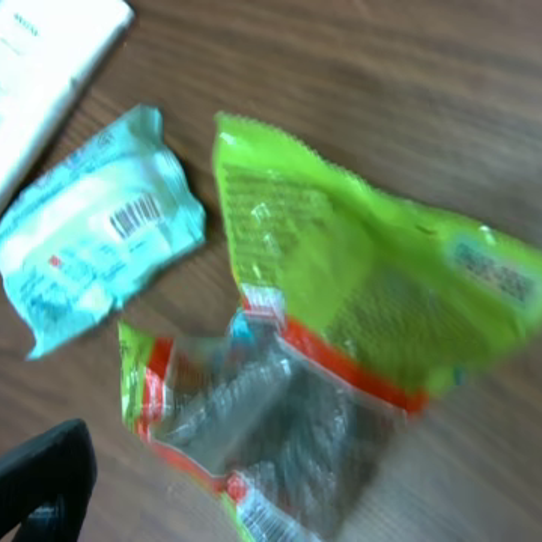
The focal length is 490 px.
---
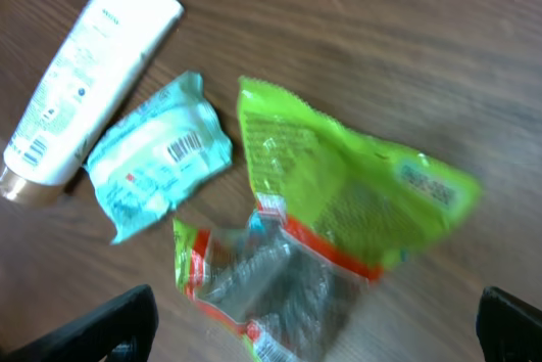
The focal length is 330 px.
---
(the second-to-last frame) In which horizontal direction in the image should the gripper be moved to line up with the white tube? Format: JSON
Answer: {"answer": "left"}
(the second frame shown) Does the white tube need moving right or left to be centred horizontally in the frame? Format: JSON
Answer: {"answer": "right"}
